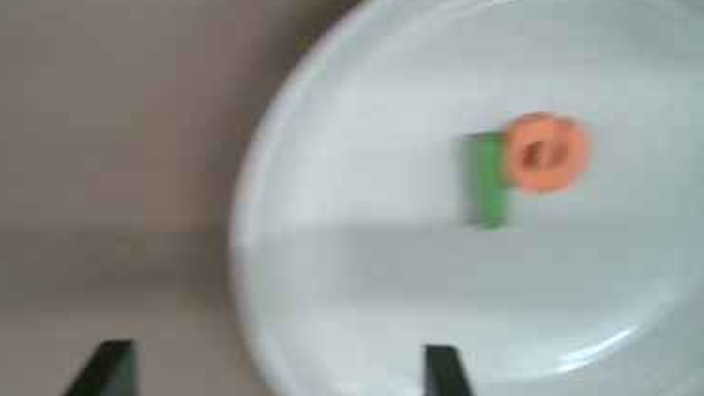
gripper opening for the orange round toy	2.7 centimetres
